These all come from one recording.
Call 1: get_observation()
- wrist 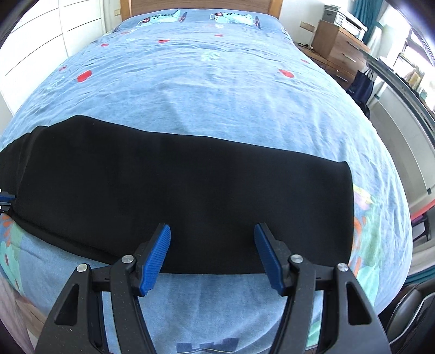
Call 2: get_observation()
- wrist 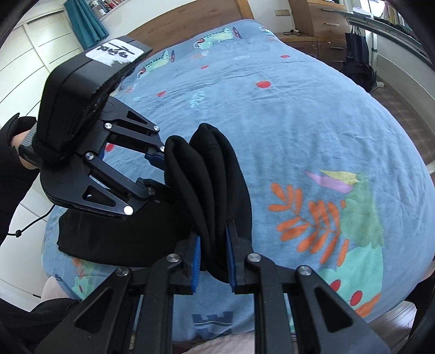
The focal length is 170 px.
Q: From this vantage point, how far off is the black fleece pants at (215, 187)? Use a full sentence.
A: Measured from the camera, the black fleece pants at (215, 187) is 5.1 in away.
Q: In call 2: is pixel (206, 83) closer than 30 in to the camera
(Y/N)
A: Y
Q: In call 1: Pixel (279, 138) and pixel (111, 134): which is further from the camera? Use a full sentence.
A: When pixel (279, 138) and pixel (111, 134) are compared by camera distance, the farther is pixel (279, 138).
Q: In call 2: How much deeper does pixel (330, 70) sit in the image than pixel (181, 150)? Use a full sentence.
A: The difference in camera distance, pixel (330, 70) minus pixel (181, 150), is 9.1 in.
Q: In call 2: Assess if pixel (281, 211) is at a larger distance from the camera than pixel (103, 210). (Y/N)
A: Y
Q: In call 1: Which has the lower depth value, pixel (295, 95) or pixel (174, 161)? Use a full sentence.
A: Of the two, pixel (295, 95) and pixel (174, 161), the one nearest the camera is pixel (174, 161).
